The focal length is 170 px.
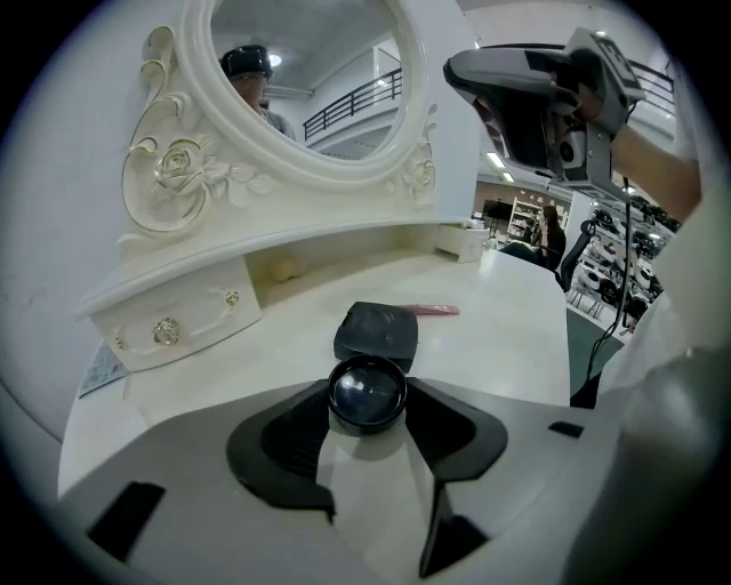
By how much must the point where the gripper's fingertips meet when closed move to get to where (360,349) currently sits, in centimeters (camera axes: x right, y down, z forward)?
(-1.0, -1.3, 1.5)

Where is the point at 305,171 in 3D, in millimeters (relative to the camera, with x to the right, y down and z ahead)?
(-89, -190, 227)

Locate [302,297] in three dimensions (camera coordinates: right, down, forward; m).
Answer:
(-0.082, 0.004, 0.223)

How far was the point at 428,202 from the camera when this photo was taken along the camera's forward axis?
47.6 cm

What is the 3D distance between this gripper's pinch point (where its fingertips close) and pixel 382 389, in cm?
1.1

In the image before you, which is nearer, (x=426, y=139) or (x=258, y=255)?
(x=258, y=255)

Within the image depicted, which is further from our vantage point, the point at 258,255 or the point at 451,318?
the point at 258,255

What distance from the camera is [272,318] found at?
18.3cm

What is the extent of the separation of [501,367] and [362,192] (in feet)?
1.181

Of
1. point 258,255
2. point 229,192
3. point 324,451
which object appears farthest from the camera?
point 258,255

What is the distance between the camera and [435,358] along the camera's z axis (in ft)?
0.451

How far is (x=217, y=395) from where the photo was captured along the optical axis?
0.313 feet

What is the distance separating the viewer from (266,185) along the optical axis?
0.210 meters

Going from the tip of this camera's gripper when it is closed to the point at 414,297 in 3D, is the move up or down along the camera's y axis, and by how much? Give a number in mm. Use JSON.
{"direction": "up", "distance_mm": 49}

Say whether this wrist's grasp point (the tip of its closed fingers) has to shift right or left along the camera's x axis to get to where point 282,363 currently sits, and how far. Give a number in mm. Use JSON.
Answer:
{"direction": "left", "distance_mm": 75}

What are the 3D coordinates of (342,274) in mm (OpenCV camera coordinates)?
(-36, -34, 290)

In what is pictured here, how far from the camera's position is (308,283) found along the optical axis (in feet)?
0.847

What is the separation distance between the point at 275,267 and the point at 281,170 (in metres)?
0.150

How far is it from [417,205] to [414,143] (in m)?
0.165

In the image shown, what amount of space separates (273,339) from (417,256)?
337 mm

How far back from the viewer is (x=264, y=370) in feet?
0.400

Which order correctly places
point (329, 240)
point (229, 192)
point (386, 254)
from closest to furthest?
point (229, 192) → point (329, 240) → point (386, 254)

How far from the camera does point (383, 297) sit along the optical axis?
0.741ft

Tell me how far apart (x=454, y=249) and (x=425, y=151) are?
11.44 inches

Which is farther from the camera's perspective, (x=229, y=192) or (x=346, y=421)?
(x=229, y=192)

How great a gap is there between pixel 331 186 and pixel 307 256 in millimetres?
132

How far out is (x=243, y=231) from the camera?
8.55 inches
